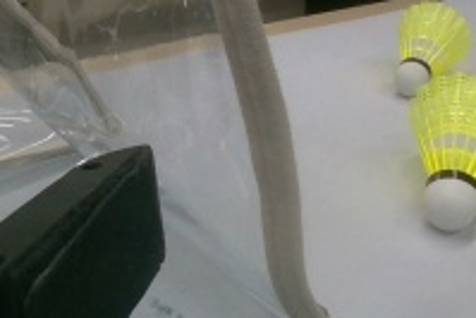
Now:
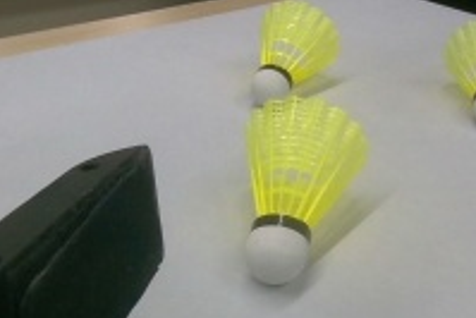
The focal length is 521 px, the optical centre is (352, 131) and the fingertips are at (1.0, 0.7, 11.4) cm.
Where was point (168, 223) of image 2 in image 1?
[345, 183]
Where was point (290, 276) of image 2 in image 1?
[464, 223]
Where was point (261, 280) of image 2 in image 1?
[438, 227]
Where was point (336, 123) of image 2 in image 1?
out of view
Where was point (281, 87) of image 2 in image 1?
[422, 77]
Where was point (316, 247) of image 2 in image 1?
out of view
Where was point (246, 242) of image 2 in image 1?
[423, 194]
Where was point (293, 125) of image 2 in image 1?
[459, 97]
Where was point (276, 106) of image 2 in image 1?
[443, 81]
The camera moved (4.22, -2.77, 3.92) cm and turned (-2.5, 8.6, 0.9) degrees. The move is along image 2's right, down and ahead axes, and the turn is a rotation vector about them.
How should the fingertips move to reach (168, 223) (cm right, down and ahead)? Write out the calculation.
In image 1: (345, 183)
Lens distortion: small
With the camera's turn undone = (345, 183) rotated by (2.5, -8.6, -0.9) degrees = (267, 161)
Shift in x = 267 - 168 = 99 px
Pixels from centre = 267 - 352 = -85 px
Depth = (focal length * move right - pixels from centre * move ahead) / shift = (521 * 4.22 - (-85) * 3.92) / 99 = (2198.62 - (-333.2)) / 99 = 2531.82 / 99 = 25.6 cm
Right of the camera = (x - centre x) * depth / focal length = (168 - 352) * 25.6 / 521 = -9.0 cm
Down from the camera = (y - centre y) * depth / focal length = (223 - 131) * 25.6 / 521 = 4.5 cm
From the fingertips = (right, down, depth) - fingertips = (-9.0, 4.5, 25.6) - (1.0, 0.7, 11.4) = (-10.0, 3.8, 14.2) cm
Would the fingertips close on that exact spot? no
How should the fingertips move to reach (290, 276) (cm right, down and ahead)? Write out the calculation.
In image 1: (464, 223)
Lens distortion: small
With the camera's turn undone = (464, 223) rotated by (2.5, -8.6, -0.9) degrees = (385, 197)
Shift in x = 385 - 290 = 95 px
Pixels from centre = 385 - 352 = 33 px
Depth = (focal length * move right - pixels from centre * move ahead) / shift = (521 * 4.22 - 33 * 3.92) / 95 = (2198.62 - 129.36) / 95 = 2069.26 / 95 = 21.8 cm
Right of the camera = (x - centre x) * depth / focal length = (290 - 352) * 21.8 / 521 = -2.6 cm
Down from the camera = (y - centre y) * depth / focal length = (276 - 131) * 21.8 / 521 = 6.1 cm
From the fingertips = (right, down, depth) - fingertips = (-2.6, 6.1, 21.8) - (1.0, 0.7, 11.4) = (-3.6, 5.4, 10.4) cm
Would the fingertips close on that exact spot? no
